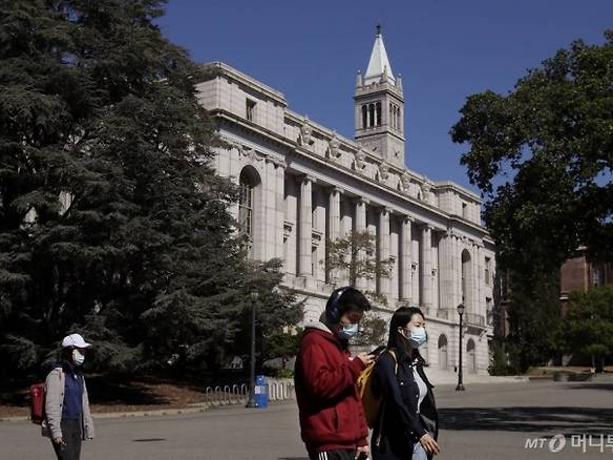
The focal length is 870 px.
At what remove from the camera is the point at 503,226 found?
961 inches

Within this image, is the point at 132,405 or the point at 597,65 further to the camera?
the point at 132,405

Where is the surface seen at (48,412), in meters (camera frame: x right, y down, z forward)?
(-2.69, 1.90, 9.16)

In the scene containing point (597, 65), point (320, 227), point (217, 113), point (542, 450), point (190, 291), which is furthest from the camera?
point (320, 227)

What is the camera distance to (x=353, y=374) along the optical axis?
603cm

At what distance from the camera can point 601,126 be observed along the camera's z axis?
20526 millimetres

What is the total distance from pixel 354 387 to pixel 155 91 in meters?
28.6

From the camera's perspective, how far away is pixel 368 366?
6.85 m

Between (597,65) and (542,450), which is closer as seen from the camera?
(542,450)

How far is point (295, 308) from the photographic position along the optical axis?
41984 millimetres

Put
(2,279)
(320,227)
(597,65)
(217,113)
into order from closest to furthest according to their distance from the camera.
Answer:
(597,65), (2,279), (217,113), (320,227)

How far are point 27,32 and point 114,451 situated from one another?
2008 centimetres

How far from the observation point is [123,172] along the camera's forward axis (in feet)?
100

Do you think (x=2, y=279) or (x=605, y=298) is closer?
(x=2, y=279)

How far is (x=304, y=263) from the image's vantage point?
221 ft

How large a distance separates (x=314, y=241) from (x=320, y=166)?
6046 mm

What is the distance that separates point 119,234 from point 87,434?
68.6ft

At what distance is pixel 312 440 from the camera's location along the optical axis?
6004 millimetres

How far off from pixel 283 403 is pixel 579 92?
61.0 ft

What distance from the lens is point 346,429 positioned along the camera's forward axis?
19.8 ft

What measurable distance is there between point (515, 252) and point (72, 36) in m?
18.6

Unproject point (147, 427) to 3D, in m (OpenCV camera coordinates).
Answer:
(-4.17, 5.19, 23.01)

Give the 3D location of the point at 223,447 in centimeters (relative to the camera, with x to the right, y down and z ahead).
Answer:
(-159, 416, 1673)
